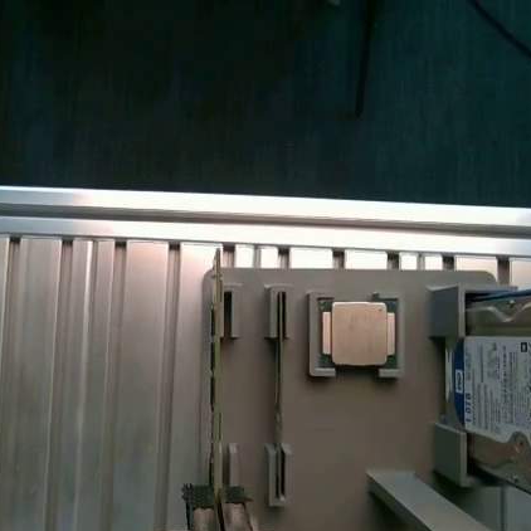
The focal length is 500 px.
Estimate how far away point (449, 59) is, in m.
1.237
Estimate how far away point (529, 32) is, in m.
1.245
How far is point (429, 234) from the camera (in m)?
0.361
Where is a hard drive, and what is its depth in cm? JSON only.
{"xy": [522, 365], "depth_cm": 25.8}
